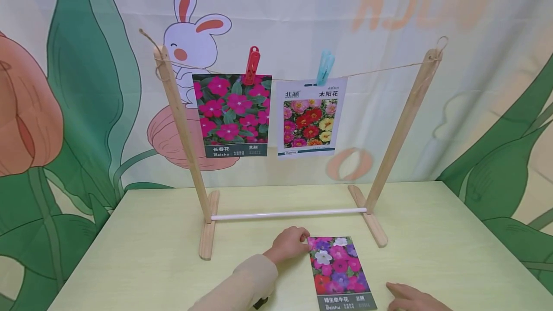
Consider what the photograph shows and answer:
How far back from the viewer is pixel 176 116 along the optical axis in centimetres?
36.6

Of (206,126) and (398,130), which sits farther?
(398,130)

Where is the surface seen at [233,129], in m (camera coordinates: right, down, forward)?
(-0.084, -0.047, 0.394)

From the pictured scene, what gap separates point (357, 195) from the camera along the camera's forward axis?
0.699m

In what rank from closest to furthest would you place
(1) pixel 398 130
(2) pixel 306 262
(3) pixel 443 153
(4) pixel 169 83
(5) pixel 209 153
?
(4) pixel 169 83
(5) pixel 209 153
(1) pixel 398 130
(2) pixel 306 262
(3) pixel 443 153

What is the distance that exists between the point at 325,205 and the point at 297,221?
10.6 centimetres

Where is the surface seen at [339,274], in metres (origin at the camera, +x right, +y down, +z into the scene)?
(0.123, 0.290, 0.502)

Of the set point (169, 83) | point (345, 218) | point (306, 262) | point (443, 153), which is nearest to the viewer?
point (169, 83)

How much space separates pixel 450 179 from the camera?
74.5 cm

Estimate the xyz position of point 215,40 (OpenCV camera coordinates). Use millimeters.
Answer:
(-125, -237, 433)

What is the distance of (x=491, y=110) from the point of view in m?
0.592

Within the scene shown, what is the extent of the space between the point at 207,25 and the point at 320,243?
569 millimetres

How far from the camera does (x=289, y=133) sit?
0.420 metres

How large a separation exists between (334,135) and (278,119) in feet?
0.377

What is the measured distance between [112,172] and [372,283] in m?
0.708

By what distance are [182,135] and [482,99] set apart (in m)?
0.702

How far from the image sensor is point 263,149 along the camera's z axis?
435 millimetres

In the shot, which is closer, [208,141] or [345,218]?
[208,141]

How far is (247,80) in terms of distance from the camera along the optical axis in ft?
1.098

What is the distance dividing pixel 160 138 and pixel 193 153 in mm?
190

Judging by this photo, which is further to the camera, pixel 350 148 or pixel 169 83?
pixel 350 148

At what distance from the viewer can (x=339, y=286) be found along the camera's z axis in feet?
1.582

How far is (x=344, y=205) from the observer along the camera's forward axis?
66.6 cm
